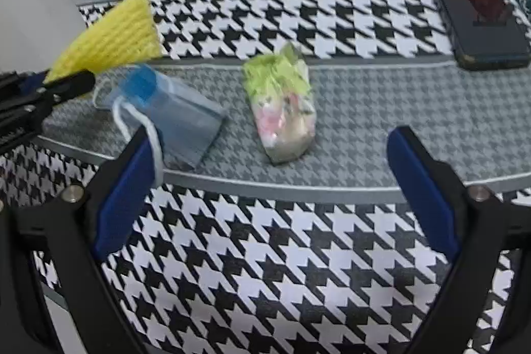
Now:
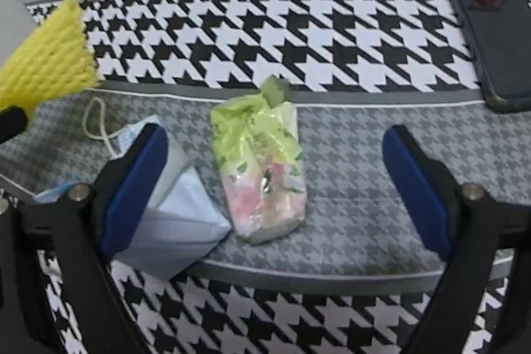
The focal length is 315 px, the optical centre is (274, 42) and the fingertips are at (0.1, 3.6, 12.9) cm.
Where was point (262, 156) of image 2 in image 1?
[282, 94]
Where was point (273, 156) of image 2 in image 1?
[291, 91]
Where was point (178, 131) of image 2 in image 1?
[214, 90]
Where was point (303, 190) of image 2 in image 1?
[313, 115]
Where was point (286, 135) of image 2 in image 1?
[300, 78]
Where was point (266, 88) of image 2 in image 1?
[284, 51]
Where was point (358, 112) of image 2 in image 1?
[355, 71]
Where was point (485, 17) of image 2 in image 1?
[461, 4]
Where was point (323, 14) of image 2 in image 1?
[328, 6]
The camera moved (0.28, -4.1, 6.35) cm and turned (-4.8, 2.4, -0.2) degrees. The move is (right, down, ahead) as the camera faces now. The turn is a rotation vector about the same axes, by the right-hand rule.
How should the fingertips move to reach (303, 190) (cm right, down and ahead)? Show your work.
In image 1: (313, 115)
Lens distortion: too large to triangulate
Depth by eye ≈ 13.3 cm
Right of the camera ≈ 1.3 cm
Down from the camera ≈ 6.8 cm
From the fingertips = (right, down, depth) − fingertips = (1.3, 6.8, 13.3) − (0.1, 3.6, 12.9) = (1.2, 3.2, 0.4) cm
Between the fingers? no
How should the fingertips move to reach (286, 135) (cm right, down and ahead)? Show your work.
In image 1: (300, 78)
Lens distortion: small
Without the rotation = (300, 78) rotated by (4.8, -2.4, 0.2) degrees = (287, 51)
Parallax in y = 51 − 135 = -84 px
Pixels from centre = 51 − 42 = 9 px
Depth = (focal length × move down − pixels from centre × move ahead) ÷ parallax = (315 × (-4.1) − 9 × 6.35) ÷ (-84) = (-1291.5 − 57.15) ÷ (-84) = -1348.65 ÷ (-84) = 16.1 cm
Right of the camera = (x − centre x) × depth ÷ focal length = (286 − 274) × 16.1 ÷ 315 = 0.6 cm
Down from the camera = (y − centre y) × depth ÷ focal length = (135 − 42) × 16.1 ÷ 315 = 4.8 cm
From the fingertips = (right, down, depth) − fingertips = (0.6, 4.8, 16.1) − (0.1, 3.6, 12.9) = (0.5, 1.2, 3.2) cm
Between the fingers? no
